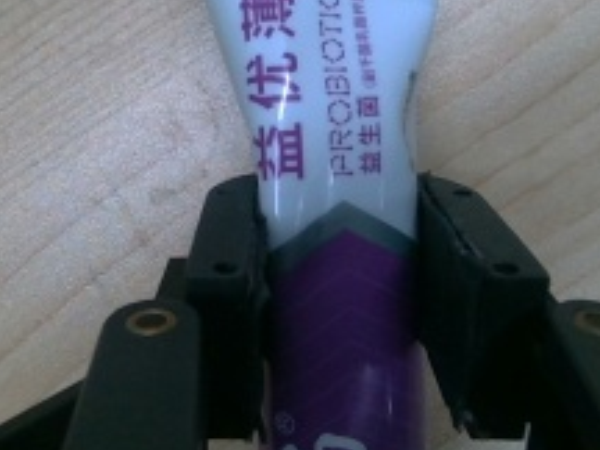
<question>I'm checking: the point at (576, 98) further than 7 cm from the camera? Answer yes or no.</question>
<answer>yes</answer>
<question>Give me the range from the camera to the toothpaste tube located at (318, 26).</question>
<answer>7.9 cm</answer>
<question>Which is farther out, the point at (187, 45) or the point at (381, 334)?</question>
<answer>the point at (187, 45)</answer>
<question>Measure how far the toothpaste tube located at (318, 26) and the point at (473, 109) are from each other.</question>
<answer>4.3 cm</answer>
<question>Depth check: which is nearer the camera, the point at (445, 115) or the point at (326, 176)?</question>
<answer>the point at (326, 176)</answer>
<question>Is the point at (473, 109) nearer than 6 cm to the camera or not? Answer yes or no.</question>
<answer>no</answer>
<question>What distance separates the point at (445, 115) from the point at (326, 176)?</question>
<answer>3.9 cm</answer>
